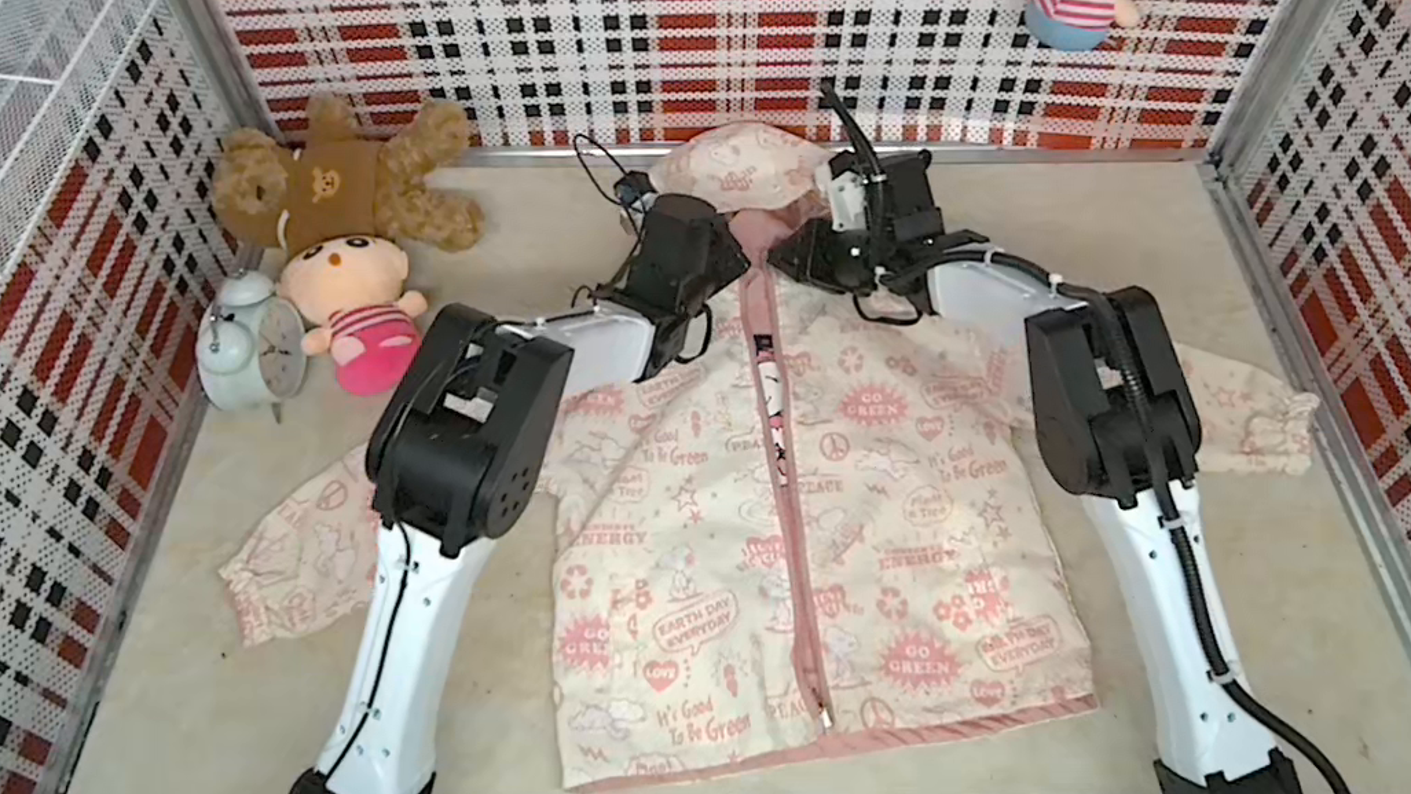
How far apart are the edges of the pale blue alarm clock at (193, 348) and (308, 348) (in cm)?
11.9
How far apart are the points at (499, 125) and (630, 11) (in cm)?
25.0
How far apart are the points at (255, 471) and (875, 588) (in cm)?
60.2
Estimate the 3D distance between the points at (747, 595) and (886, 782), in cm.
18.2
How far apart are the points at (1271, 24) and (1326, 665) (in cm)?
67.4
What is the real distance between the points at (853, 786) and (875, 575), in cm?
17.2
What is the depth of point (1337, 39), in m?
1.07
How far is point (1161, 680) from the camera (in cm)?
68.0
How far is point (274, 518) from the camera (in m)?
0.93
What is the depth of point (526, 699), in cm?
83.8
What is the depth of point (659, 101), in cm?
124.9
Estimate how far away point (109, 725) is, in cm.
82.7
